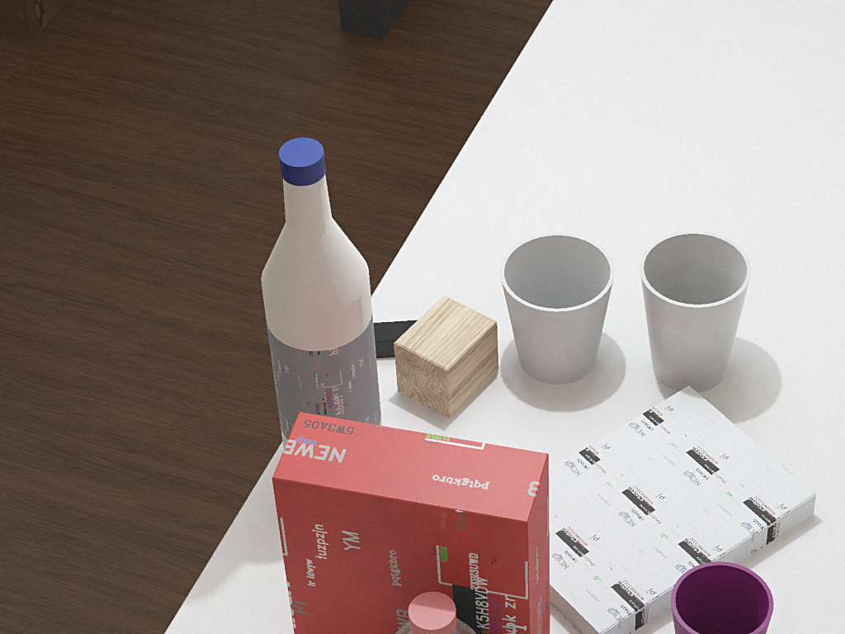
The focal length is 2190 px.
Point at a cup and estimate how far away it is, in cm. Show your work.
Position in the image: (557, 285)
Opposite edges: (534, 378), (565, 232)
Span in pixels = √((565 - 534)² + (378 - 232)²) = 149 px
Actual span ≈ 11.7 cm
Depth = focal length · actual span / span in pixels = 2190 · 11.7 / 149 = 172.0 cm
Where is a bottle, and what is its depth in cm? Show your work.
Position in the image: (318, 304)
Opposite edges: (264, 296), (369, 282)
Span in pixels = √((369 - 264)² + (296 - 282)²) = 106 px
Actual span ≈ 7.4 cm
Depth = focal length · actual span / span in pixels = 2190 · 7.4 / 106 = 152.9 cm
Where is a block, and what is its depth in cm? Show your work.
Position in the image: (446, 357)
Opposite edges: (407, 395), (485, 316)
Span in pixels = √((485 - 407)² + (395 - 316)²) = 111 px
Actual span ≈ 8.7 cm
Depth = focal length · actual span / span in pixels = 2190 · 8.7 / 111 = 171.6 cm
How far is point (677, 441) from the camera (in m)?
1.636
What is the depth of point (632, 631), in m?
1.541
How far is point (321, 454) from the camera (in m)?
1.408
